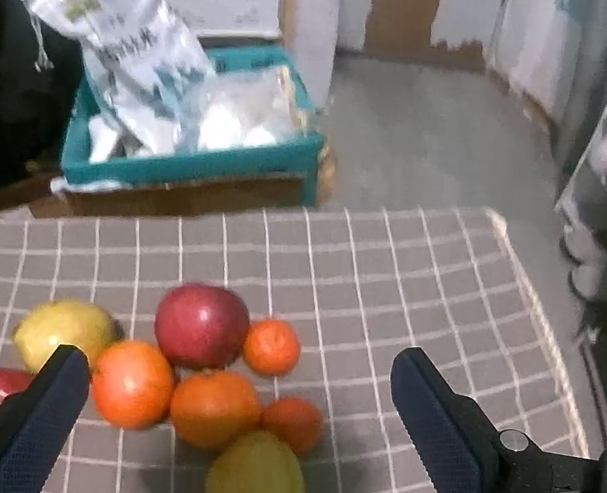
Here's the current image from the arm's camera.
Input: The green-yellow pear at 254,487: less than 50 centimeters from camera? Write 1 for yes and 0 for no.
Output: 1
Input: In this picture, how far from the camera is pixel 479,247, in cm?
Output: Roughly 40.2 centimeters.
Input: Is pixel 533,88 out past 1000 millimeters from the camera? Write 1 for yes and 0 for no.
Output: 1
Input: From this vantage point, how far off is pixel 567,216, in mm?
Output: Roughly 1072 millimeters.
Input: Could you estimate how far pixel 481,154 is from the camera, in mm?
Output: Roughly 1228 millimeters.
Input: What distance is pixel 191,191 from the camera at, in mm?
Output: Roughly 544 millimeters.
